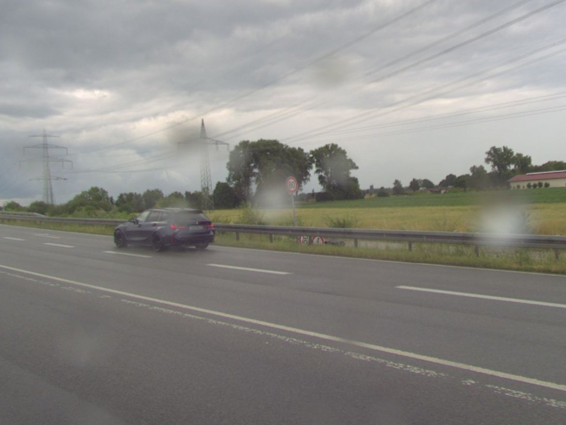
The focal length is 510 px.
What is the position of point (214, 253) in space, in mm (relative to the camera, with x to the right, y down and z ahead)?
(-2050, 1196, 15718)

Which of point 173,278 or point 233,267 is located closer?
point 173,278

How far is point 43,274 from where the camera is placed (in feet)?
40.7

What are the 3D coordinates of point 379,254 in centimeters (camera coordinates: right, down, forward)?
(276, 115, 1446)

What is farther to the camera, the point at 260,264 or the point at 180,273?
the point at 260,264

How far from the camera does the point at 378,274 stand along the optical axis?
11.1m

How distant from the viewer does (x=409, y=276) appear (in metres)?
10.7

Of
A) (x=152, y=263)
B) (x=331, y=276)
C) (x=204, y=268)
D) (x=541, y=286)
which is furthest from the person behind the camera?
(x=152, y=263)

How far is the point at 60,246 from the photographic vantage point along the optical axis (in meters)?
21.1

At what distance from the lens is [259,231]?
18.8 meters

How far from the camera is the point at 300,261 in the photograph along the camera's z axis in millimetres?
13794

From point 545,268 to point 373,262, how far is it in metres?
4.34

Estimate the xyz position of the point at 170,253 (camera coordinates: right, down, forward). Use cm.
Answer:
(-353, 125, 1644)

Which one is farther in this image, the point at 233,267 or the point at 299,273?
the point at 233,267

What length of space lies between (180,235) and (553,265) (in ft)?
34.4

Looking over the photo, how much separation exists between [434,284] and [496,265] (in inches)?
127

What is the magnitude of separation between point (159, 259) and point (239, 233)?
244 cm

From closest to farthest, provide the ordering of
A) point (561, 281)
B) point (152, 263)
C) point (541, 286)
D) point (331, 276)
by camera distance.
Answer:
point (541, 286)
point (561, 281)
point (331, 276)
point (152, 263)

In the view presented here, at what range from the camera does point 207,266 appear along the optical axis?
13.3 meters

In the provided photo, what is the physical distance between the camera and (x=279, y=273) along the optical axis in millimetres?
11453

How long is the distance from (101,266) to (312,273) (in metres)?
5.91

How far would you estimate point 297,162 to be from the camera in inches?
720

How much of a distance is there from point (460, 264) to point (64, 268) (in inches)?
392
